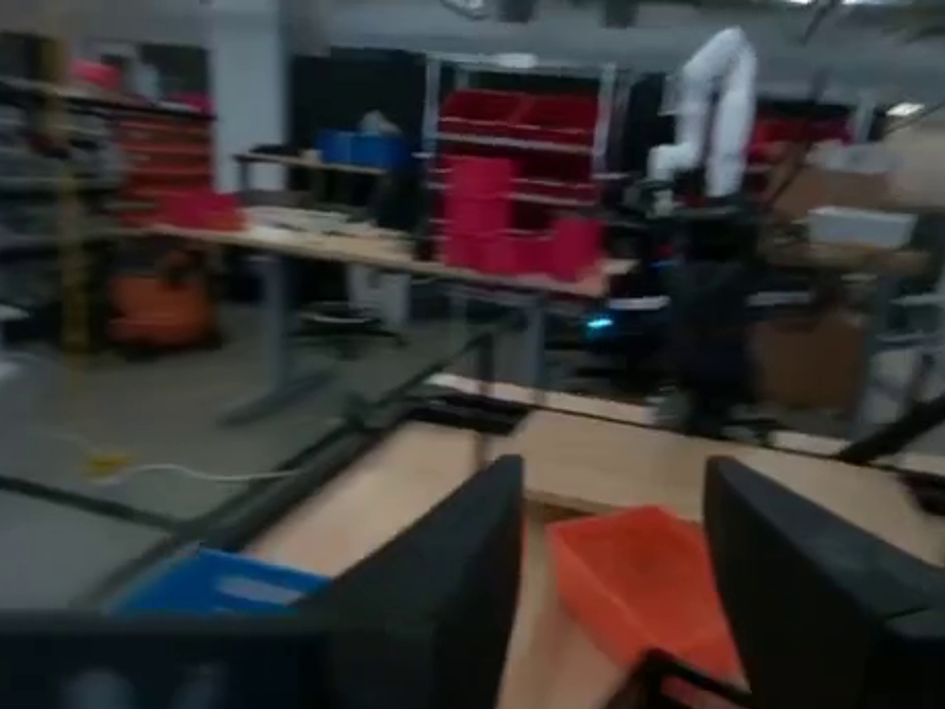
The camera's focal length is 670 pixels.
Prompt: Want the blue basket at (216, 584) closer to the image centre? Push it from which side, left or right?
Response: left

Prompt: Is the blue basket at (216, 584)'s pixel x-coordinate less than half the image width?
Response: yes

